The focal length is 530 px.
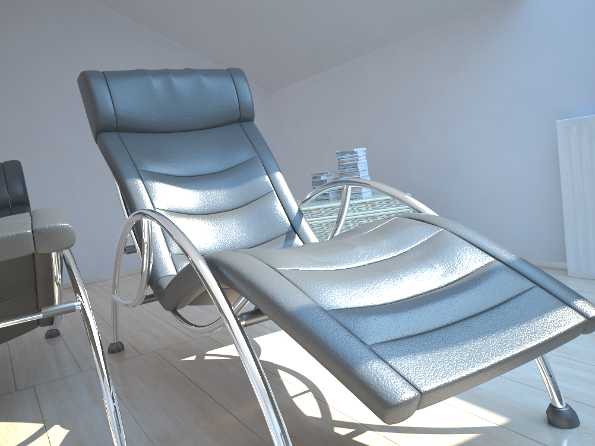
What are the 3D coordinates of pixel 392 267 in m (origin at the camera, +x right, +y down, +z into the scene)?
(0.23, 0.11, 1.27)

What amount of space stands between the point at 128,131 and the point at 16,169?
2.39 feet

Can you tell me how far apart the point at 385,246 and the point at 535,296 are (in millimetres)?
381

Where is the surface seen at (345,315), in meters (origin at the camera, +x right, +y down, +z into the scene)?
(0.10, 0.18, 1.03)

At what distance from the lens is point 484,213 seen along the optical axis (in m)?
3.26

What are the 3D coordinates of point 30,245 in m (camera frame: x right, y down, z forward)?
(-0.48, 0.04, 0.95)

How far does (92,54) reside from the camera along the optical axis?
4.37m

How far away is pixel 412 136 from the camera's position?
367 centimetres

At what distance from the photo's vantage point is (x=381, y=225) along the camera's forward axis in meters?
1.58

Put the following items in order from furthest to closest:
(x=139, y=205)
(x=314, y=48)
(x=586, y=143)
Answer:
(x=314, y=48) > (x=586, y=143) > (x=139, y=205)

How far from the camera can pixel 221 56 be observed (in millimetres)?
4741

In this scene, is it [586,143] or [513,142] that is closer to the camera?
[586,143]

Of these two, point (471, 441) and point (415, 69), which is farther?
point (415, 69)

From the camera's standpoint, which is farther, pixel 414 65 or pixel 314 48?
pixel 314 48

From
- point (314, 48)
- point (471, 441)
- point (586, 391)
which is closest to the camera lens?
point (471, 441)

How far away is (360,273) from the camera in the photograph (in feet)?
4.06

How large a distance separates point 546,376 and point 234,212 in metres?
1.27

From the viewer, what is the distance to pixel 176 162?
2.18m

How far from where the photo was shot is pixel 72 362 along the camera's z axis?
2359 mm

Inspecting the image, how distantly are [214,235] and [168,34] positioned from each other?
3.18m

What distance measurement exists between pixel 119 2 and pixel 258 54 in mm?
1185

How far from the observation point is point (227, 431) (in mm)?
1536

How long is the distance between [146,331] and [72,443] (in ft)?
3.72
